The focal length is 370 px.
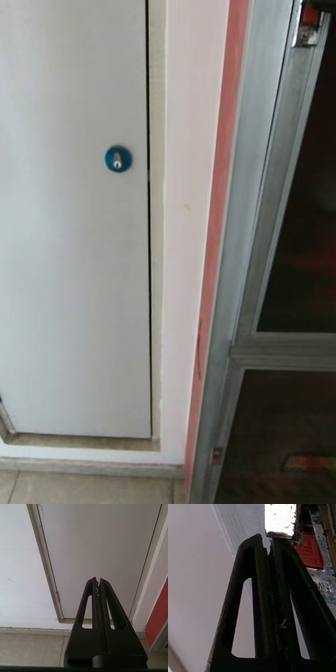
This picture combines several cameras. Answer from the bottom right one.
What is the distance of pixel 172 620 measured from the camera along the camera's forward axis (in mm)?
964

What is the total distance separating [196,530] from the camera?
59.6 centimetres

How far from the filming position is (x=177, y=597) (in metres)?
0.83

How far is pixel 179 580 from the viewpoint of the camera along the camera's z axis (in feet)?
2.52

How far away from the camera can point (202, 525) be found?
575 mm
